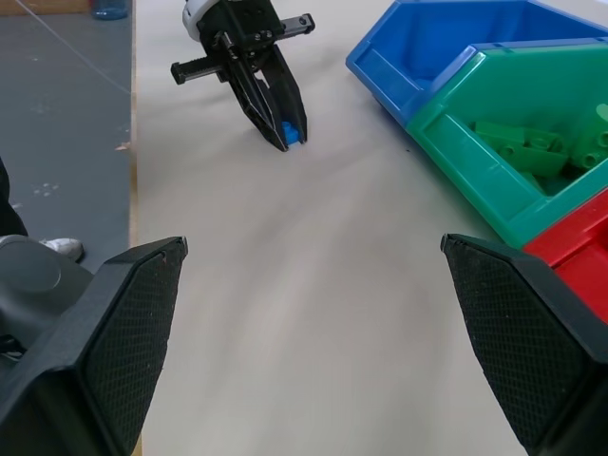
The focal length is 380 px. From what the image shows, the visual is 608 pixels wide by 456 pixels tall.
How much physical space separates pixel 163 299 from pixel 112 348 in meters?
0.025

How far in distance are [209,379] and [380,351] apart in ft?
0.249

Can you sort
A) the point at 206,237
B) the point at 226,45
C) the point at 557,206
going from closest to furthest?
the point at 557,206 < the point at 206,237 < the point at 226,45

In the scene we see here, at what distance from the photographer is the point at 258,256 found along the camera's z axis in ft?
0.678

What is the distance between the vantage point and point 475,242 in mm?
89

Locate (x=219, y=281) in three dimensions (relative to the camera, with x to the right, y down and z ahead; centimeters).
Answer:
(-4.1, 2.8, 19.4)

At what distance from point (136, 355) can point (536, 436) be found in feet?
0.241

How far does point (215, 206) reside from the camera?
234mm

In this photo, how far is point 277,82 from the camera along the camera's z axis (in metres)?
0.287

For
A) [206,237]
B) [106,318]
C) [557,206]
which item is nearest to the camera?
[106,318]

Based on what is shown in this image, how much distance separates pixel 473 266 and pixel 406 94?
20.9 centimetres

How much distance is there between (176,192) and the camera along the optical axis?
0.792ft

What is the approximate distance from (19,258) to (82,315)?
0.340 meters

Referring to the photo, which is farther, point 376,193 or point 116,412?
point 376,193

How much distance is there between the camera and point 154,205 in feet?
0.760

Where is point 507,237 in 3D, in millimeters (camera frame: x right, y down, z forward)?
(105, 5, 188)

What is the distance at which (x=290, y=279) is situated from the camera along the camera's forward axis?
0.197m

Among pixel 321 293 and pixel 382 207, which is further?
pixel 382 207

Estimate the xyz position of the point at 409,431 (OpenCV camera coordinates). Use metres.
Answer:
(0.043, 0.079, 0.144)

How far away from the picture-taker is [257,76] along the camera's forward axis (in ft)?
1.031

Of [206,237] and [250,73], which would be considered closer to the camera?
[206,237]

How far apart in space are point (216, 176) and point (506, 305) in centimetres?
21.0

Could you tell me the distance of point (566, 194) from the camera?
0.566 feet
